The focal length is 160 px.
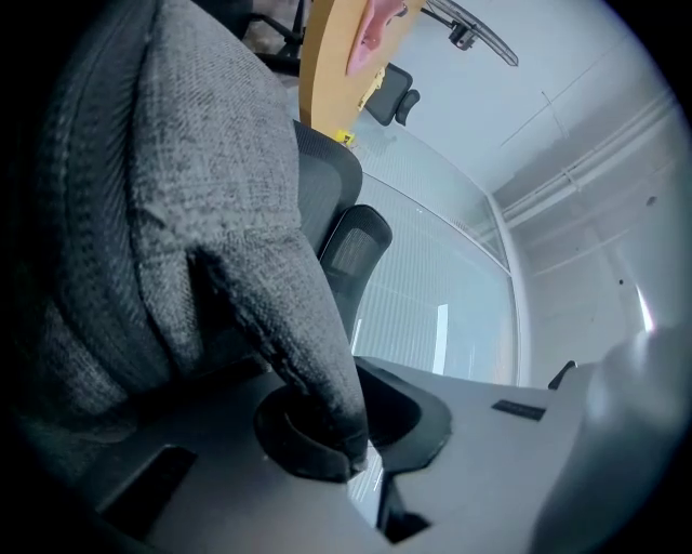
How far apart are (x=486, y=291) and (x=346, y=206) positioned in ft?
3.434

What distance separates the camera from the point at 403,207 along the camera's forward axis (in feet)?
2.503

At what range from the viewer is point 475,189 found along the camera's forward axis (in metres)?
1.355

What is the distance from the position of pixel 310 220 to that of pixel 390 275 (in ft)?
1.349

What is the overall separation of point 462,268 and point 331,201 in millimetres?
843

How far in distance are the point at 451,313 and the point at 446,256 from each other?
11.44 inches

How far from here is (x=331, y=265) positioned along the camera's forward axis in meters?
0.348

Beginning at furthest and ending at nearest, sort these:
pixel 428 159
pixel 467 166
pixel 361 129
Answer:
pixel 467 166 → pixel 428 159 → pixel 361 129

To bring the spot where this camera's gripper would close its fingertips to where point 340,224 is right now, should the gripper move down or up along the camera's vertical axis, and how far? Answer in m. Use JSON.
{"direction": "up", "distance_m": 0.157}

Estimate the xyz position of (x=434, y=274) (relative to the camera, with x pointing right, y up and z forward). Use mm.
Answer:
(403, 7, 703)

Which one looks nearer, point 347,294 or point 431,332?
point 347,294

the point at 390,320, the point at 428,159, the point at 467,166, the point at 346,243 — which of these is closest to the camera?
the point at 346,243

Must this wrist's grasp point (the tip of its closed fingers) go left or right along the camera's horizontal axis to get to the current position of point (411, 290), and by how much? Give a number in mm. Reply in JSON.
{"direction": "right", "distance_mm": 250}

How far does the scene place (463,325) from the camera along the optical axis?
686 millimetres

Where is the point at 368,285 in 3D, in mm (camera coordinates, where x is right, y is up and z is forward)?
(74, -33, 568)

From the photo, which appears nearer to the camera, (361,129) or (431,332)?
(431,332)

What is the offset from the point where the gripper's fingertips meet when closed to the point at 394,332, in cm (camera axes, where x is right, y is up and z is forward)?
(15.9, -14.9, 44.0)

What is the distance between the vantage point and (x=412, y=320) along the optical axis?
59.0 cm

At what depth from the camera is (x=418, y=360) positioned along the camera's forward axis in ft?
1.803

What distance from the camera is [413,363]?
54.0 centimetres

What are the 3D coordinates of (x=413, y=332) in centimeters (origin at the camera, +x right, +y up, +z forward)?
(25.2, -21.7, 57.6)

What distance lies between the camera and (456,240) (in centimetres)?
85.7

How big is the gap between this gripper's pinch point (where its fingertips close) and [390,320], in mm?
484

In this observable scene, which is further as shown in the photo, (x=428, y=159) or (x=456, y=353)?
(x=428, y=159)

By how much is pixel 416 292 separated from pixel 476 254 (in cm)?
66.1

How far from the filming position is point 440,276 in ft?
2.348

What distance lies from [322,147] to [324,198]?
9.5cm
